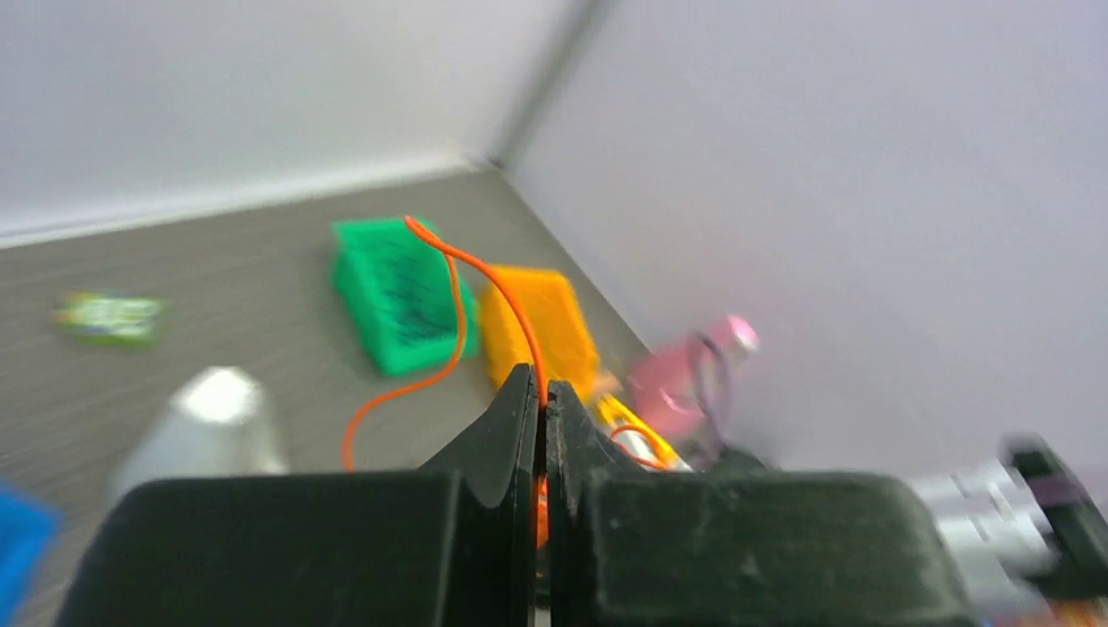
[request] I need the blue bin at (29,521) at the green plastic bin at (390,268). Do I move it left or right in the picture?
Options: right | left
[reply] right
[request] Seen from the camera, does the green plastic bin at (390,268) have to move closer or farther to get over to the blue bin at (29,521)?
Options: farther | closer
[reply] closer
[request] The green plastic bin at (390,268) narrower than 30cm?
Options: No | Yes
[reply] Yes
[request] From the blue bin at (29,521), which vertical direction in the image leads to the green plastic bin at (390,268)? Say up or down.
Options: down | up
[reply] up
